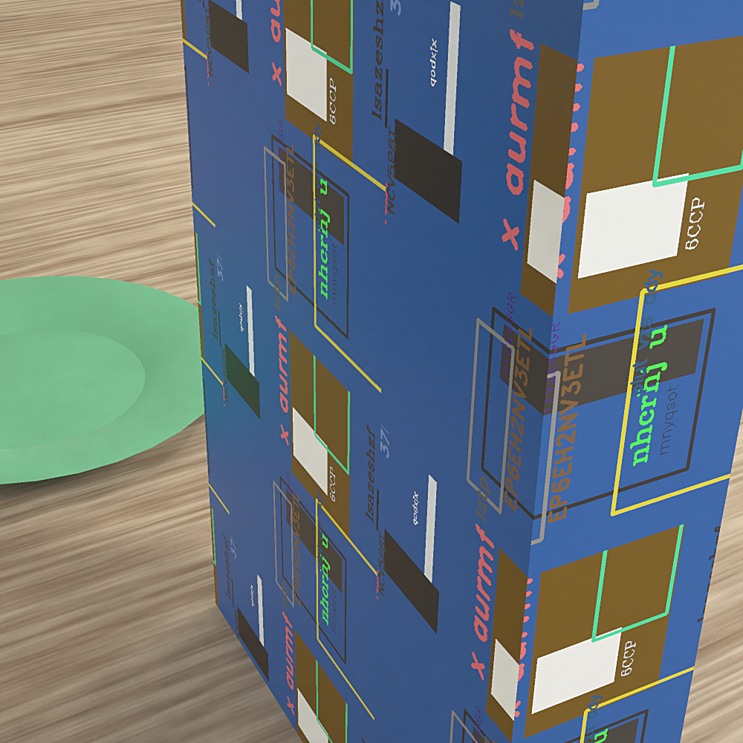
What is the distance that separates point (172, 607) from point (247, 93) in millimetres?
223

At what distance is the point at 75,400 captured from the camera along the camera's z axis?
61.2cm

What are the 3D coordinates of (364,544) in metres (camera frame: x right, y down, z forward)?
(-0.002, 0.046, 0.345)

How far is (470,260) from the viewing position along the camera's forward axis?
26.0 centimetres

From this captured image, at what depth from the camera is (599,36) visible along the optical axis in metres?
0.214

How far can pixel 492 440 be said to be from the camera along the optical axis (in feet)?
0.882

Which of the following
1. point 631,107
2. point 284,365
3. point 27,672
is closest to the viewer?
point 631,107

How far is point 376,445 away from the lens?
1.061 ft

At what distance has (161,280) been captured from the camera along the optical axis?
733 millimetres

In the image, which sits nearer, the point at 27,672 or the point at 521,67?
the point at 521,67

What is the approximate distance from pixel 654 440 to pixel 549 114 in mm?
78

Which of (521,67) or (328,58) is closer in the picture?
(521,67)

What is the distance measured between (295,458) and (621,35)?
0.193m

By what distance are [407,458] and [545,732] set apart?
70 millimetres

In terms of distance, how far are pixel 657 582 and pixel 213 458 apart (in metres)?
0.202

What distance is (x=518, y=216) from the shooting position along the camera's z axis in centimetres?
24.1

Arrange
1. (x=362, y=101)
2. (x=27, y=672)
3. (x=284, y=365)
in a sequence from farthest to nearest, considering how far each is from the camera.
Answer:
(x=27, y=672), (x=284, y=365), (x=362, y=101)

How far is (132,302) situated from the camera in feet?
2.239

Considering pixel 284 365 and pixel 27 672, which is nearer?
pixel 284 365

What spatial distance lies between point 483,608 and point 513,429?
52mm

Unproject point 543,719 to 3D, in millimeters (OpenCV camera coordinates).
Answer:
(39, 79, 294)

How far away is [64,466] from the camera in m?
0.549

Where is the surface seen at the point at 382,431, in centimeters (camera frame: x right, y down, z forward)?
(0.3, 1.5, 31.8)
